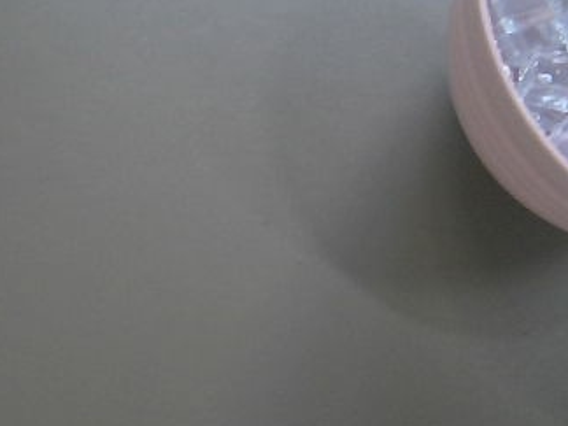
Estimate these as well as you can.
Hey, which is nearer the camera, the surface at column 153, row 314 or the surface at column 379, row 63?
That would be the surface at column 153, row 314.
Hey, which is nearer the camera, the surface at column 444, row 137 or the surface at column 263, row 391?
That would be the surface at column 263, row 391.
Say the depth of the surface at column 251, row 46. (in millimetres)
It's 402 mm away.
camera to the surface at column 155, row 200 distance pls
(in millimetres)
367 mm, roughly.
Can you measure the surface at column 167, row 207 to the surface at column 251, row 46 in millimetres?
approx 94 mm
